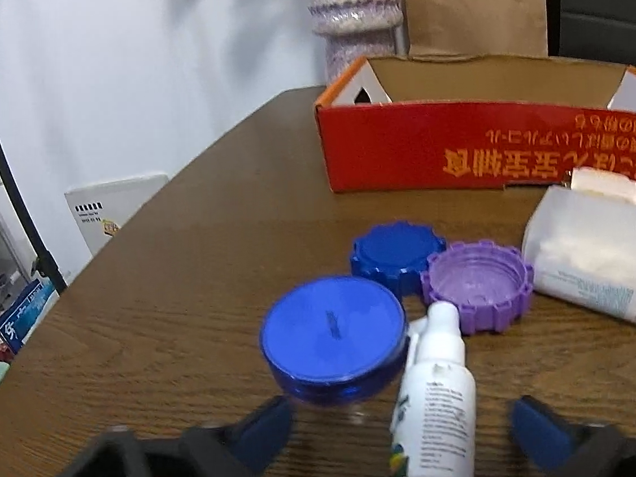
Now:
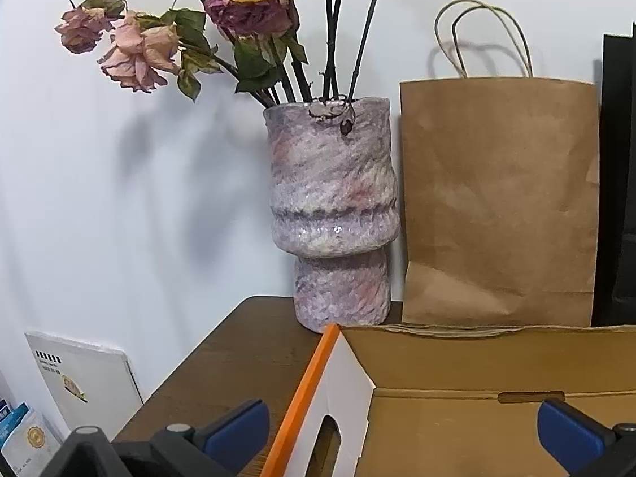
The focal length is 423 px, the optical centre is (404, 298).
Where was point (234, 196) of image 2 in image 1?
[272, 19]
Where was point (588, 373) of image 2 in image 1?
[540, 92]
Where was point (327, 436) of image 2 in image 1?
[363, 101]
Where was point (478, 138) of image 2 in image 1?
out of view
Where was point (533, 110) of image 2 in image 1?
out of view
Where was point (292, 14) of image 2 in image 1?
out of view
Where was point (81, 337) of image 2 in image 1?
[124, 174]
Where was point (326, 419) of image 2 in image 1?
[362, 93]
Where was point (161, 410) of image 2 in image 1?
[233, 138]
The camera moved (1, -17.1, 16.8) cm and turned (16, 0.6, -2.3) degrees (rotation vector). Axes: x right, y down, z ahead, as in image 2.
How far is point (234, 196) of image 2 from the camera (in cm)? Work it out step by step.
In image 1: (272, 19)
Lens distortion: too large to triangulate
Estimated depth ≈ 51.5 cm
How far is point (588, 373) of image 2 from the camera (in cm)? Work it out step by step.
In image 1: (540, 92)
Lens distortion: too large to triangulate
Estimated depth ≈ 32.7 cm
